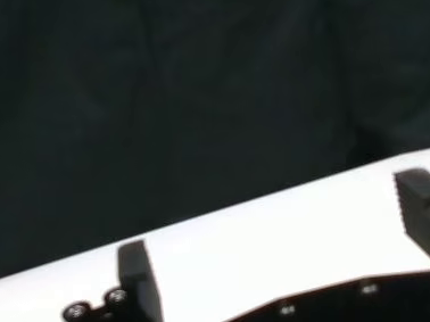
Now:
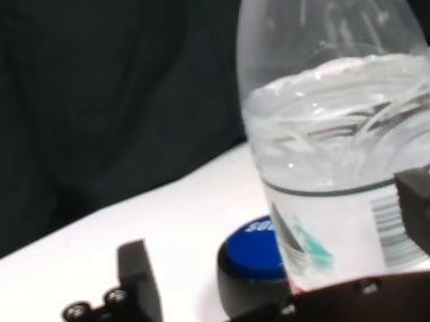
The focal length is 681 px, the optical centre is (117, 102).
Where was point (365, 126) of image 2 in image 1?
out of view
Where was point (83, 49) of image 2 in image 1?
out of view
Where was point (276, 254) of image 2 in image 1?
out of view
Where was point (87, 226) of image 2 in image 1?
[385, 168]
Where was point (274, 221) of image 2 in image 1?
out of view
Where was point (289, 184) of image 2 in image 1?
out of view
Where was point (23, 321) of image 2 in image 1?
[324, 238]
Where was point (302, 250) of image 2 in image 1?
out of view
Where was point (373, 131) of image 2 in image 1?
out of view
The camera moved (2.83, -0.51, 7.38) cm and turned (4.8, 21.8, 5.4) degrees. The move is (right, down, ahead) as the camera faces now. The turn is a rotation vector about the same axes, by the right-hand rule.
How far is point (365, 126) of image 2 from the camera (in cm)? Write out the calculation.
Same point in image 1: out of view, so can't triangulate
Depth by eye ~ 20.4 cm
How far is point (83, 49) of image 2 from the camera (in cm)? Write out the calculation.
Same point in image 1: out of view, so can't triangulate
Depth by eye ~ 57.9 cm
